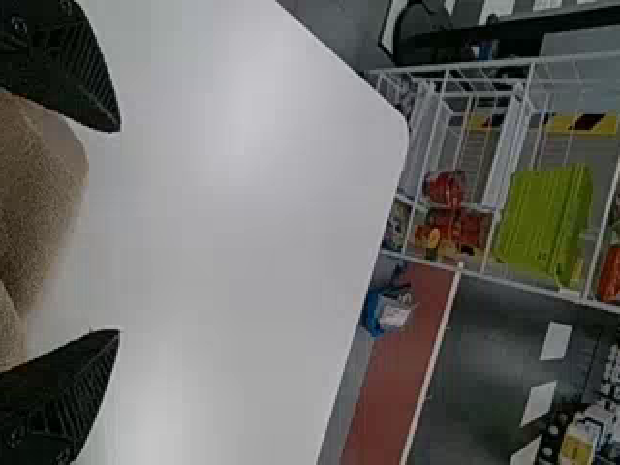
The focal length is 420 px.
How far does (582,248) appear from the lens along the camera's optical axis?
1.376 m

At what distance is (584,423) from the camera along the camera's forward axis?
776.4cm

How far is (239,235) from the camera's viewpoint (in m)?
0.373

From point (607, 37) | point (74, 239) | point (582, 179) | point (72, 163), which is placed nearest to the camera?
point (72, 163)

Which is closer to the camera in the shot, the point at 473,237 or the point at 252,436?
the point at 252,436

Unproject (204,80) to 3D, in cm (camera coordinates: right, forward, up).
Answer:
(-8.1, 31.6, 11.7)

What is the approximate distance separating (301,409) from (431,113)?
1696mm

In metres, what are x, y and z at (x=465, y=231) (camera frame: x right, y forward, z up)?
(0.538, 1.493, 0.004)

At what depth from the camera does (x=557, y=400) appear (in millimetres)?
7499

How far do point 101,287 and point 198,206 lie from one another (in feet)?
0.314

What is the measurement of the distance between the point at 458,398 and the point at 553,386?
4346mm

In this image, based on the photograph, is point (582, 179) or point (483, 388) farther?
point (483, 388)

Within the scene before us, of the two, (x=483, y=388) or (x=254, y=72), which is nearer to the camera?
(x=254, y=72)

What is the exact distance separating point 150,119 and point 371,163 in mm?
279

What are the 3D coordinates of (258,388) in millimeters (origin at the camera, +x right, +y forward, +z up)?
(-54, 434, -162)

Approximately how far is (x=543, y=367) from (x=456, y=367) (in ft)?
11.226

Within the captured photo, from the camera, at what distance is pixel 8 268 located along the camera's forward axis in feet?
0.726

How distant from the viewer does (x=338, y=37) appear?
1.613 meters

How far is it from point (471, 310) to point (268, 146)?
11.075ft

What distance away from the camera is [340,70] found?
42.8 centimetres

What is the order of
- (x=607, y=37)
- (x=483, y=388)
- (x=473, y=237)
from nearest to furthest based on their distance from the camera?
(x=473, y=237)
(x=607, y=37)
(x=483, y=388)

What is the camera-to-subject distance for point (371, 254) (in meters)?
0.536

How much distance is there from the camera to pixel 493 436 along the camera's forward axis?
15.495 ft
